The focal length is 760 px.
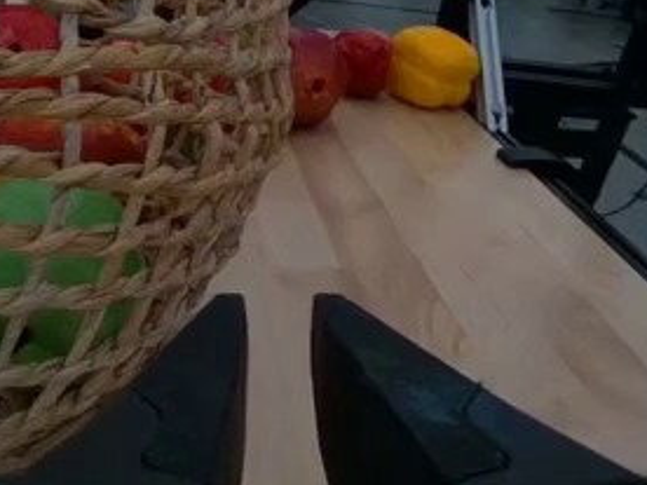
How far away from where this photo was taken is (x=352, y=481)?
0.089 metres

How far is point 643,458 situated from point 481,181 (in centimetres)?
27.8

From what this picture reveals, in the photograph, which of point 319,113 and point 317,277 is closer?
point 317,277

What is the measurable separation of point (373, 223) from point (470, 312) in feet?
0.323

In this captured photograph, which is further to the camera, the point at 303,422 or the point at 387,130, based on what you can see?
the point at 387,130

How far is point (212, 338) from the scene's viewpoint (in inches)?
3.47

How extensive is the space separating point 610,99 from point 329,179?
1.299 feet

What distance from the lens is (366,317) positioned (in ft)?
0.321

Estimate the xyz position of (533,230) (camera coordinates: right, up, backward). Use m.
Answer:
(0.138, 0.009, -0.533)

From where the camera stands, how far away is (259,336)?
372 millimetres

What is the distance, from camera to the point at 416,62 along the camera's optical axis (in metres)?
0.711

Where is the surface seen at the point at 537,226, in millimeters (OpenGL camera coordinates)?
(144, 12, -542)

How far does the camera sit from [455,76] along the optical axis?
707 millimetres

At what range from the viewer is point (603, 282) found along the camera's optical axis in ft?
1.598

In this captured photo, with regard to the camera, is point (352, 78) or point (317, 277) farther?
point (352, 78)

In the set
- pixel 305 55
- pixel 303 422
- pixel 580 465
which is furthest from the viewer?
pixel 305 55

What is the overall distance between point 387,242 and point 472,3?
371mm

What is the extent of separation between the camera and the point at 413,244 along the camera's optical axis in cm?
48.3

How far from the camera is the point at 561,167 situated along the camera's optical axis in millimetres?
644

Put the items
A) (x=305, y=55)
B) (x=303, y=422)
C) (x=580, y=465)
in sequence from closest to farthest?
(x=580, y=465) < (x=303, y=422) < (x=305, y=55)

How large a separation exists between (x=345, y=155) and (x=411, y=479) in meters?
0.524

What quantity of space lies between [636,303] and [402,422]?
43.4 centimetres

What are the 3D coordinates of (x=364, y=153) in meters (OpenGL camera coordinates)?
(0.030, 0.070, -0.601)
